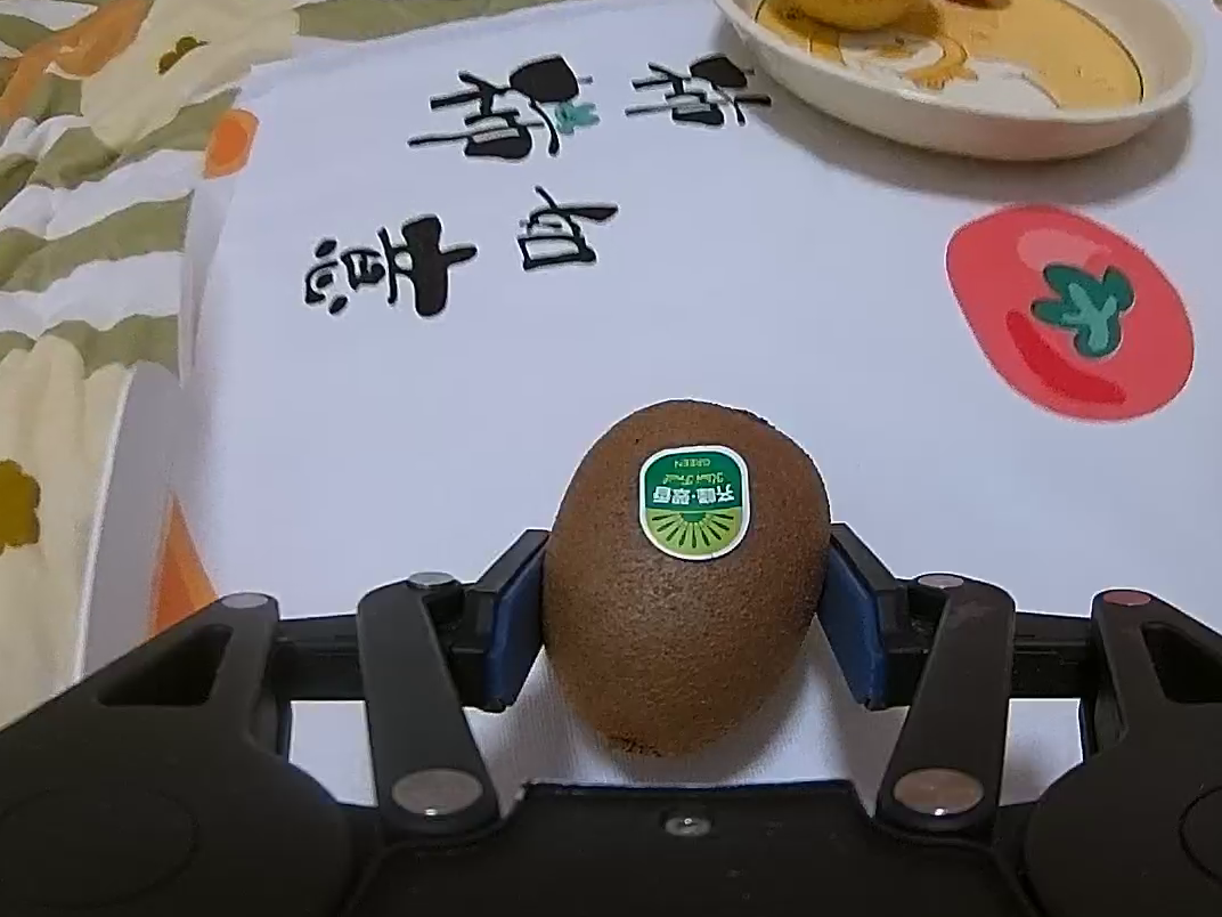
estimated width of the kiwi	0.043 m
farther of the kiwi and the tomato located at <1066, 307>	The tomato
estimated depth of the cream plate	0.310 m
